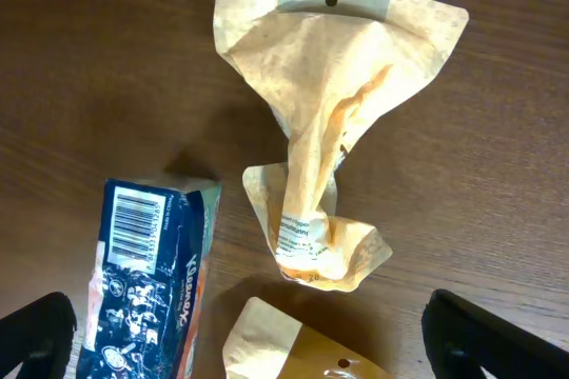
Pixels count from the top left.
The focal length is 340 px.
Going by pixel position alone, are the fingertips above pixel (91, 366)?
yes
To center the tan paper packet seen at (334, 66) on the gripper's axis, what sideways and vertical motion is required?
right 43 millimeters; up 50 millimeters
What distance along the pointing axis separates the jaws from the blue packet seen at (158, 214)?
93 millimeters
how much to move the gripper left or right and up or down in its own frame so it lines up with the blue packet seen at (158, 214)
left 55 millimeters; down 23 millimeters
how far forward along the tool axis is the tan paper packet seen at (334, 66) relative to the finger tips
130 millimeters
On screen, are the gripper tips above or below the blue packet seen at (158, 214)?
below
